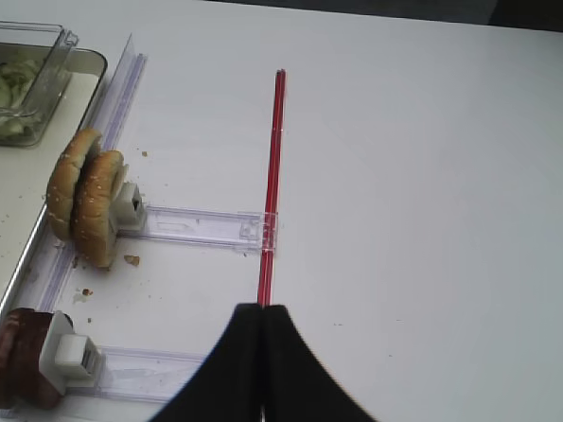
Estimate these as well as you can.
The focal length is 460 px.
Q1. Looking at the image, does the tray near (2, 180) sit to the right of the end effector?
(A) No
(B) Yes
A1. (A) No

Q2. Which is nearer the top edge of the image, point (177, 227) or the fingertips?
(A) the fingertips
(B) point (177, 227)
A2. (B) point (177, 227)

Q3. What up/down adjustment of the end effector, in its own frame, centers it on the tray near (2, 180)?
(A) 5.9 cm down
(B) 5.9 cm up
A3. (A) 5.9 cm down

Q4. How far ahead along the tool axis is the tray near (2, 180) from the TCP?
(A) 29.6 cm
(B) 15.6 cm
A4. (A) 29.6 cm

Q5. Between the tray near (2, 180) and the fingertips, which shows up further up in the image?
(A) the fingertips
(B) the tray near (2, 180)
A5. (B) the tray near (2, 180)

